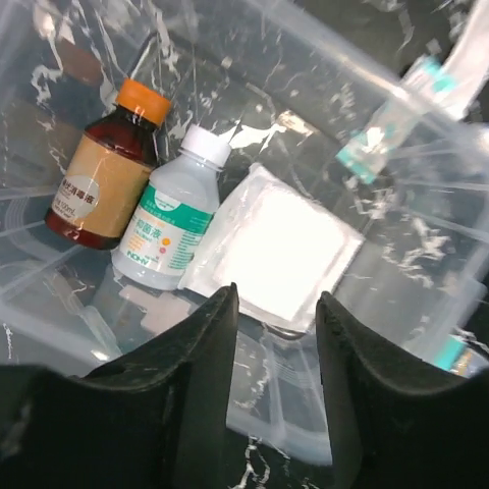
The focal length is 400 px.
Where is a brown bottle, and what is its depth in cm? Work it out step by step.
Position in the image: (91, 209)
Endpoints: (74, 240), (150, 90)
Apparent size = sqrt((150 - 74)^2 + (240 - 90)^2) = 168 px
True size: about 9.7 cm
Depth = focal length * true size / apparent size = 400 * 9.7 / 168 = 23.1 cm
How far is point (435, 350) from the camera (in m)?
0.186
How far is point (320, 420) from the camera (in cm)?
20.9
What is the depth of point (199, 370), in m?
0.087
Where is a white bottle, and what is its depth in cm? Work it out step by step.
Position in the image: (179, 203)
Endpoints: (138, 282), (212, 134)
Apparent size = sqrt((212 - 138)^2 + (282 - 134)^2) = 165 px
True size: about 9.8 cm
Depth = focal length * true size / apparent size = 400 * 9.8 / 165 = 23.8 cm
